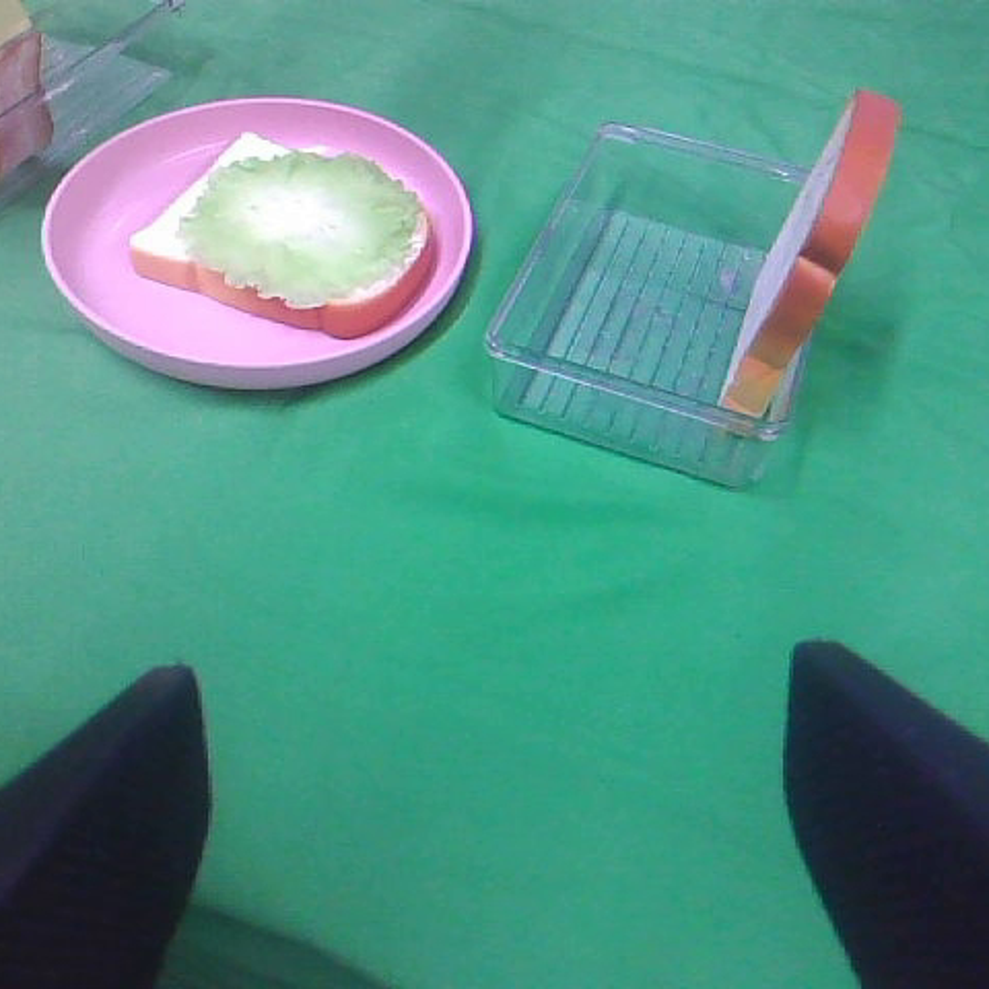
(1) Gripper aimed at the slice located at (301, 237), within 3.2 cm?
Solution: No.
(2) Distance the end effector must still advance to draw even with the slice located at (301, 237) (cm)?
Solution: Approx. 40.2 cm.
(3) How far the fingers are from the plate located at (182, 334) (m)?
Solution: Approx. 0.404 m.
